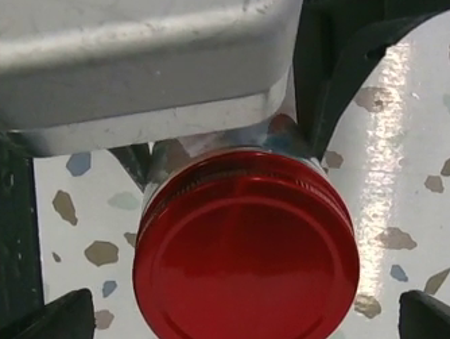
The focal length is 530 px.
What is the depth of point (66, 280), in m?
0.293
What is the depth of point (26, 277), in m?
0.291
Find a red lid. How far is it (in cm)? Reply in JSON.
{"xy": [245, 264], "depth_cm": 14.2}
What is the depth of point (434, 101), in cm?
24.7
